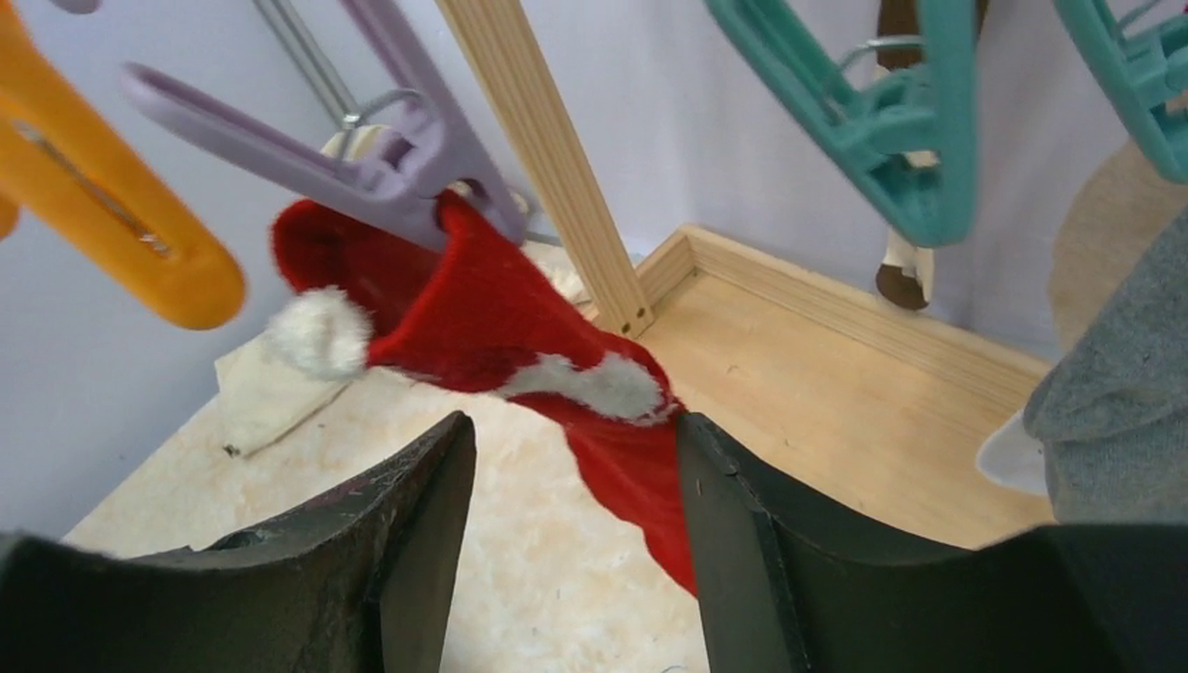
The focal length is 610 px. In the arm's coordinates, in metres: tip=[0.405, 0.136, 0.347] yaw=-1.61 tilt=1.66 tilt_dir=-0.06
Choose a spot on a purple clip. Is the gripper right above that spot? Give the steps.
Purple clip: at (406, 182)
Spot straight below the gripper: (578, 424)
Error right in the image: about -0.007 m
Error up in the image: about -0.004 m
Image right, in the arm's axes = (cos(yaw), sin(yaw)) = (cos(-1.61), sin(-1.61)) = (-0.039, -0.999)
Image up, in the arm's axes = (-sin(yaw), cos(yaw)) = (0.999, -0.039)
Move = error right * image right + error up * image up = -0.007 * (-0.039, -0.999) + (-0.004) * (0.999, -0.039) = (-0.004, 0.007) m
Target = tip + move = (0.405, 0.136) + (-0.004, 0.007) = (0.401, 0.143) m
Length of the move = sqrt((-0.004)^2 + 0.007^2) = 0.008 m
Lined up (within 0.02 m)? 0.008 < 0.02, so yes
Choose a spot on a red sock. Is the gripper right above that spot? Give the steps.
Red sock: at (477, 309)
Spot straight below the gripper: (578, 424)
Error right in the image: about -0.004 m
Error up in the image: about -0.010 m (measured parallel to the ground, though from here the point appears above the landing spot)
Image right, in the arm's axes = (cos(yaw), sin(yaw)) = (cos(-1.61), sin(-1.61)) = (-0.039, -0.999)
Image up, in the arm's axes = (-sin(yaw), cos(yaw)) = (0.999, -0.039)
Move = error right * image right + error up * image up = -0.004 * (-0.039, -0.999) + (-0.010) * (0.999, -0.039) = (-0.010, 0.004) m
Target = tip + move = (0.405, 0.136) + (-0.010, 0.004) = (0.395, 0.140) m
Length of the move = sqrt((-0.010)^2 + 0.004^2) = 0.011 m
Lined up (within 0.02 m)? 0.011 < 0.02, so yes
